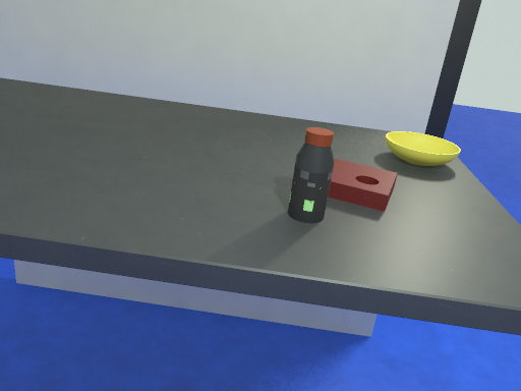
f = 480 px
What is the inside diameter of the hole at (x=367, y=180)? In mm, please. roughly 31 millimetres
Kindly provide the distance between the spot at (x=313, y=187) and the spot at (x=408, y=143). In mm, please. roughly 396 millimetres
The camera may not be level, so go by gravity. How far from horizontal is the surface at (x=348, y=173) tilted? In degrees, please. roughly 0°
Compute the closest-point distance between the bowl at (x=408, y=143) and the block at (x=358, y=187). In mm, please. roughly 98 millimetres
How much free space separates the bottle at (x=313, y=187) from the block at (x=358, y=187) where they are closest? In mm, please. roughly 48 millimetres
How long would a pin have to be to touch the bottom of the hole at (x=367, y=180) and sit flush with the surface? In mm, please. roughly 9 millimetres
